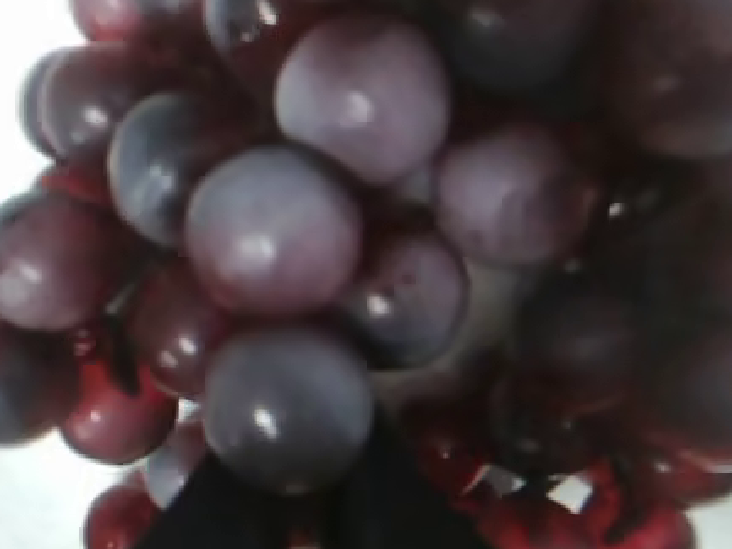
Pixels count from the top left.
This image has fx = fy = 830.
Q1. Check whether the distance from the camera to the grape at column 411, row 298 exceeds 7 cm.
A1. yes

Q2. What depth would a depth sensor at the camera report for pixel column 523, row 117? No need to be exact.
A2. ~10 cm

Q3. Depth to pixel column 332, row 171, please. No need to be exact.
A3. ~9 cm

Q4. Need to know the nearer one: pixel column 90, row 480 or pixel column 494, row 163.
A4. pixel column 494, row 163

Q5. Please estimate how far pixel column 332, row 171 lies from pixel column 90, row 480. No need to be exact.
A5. ~12 cm

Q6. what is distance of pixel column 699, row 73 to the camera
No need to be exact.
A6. ~10 cm

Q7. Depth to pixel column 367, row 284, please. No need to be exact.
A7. ~10 cm

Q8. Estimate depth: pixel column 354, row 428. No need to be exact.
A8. ~9 cm

